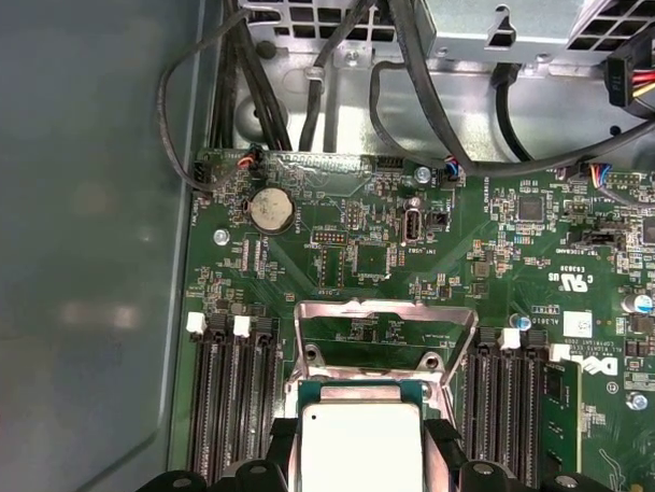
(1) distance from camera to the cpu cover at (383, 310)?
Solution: 7.4 inches from the camera.
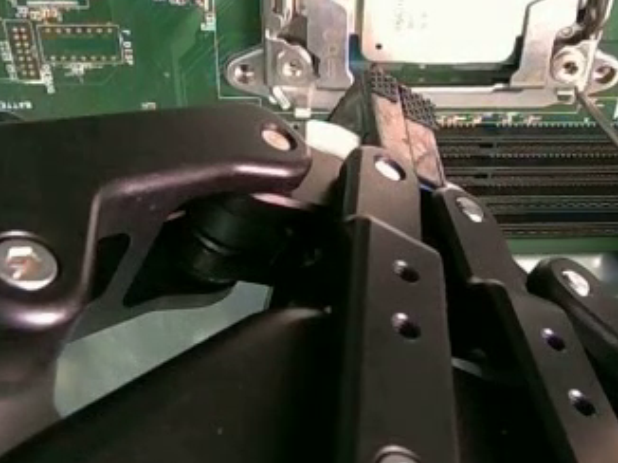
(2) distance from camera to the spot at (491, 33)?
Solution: 6.9 inches from the camera.
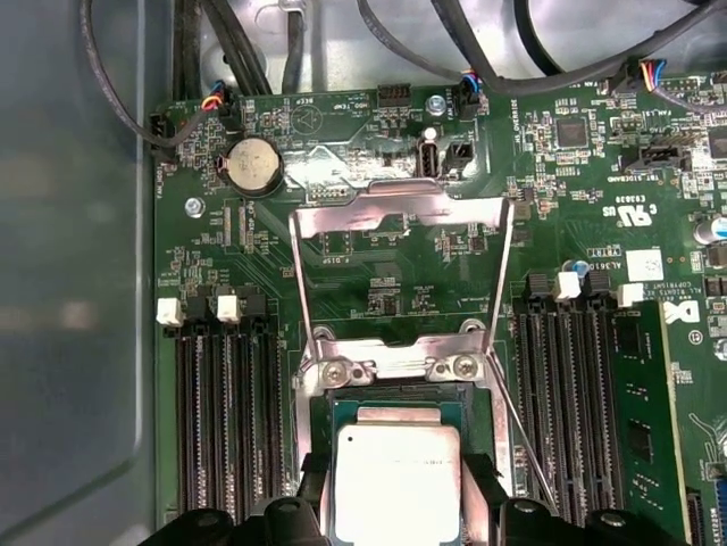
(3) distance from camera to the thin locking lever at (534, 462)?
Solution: 6.2 inches from the camera.
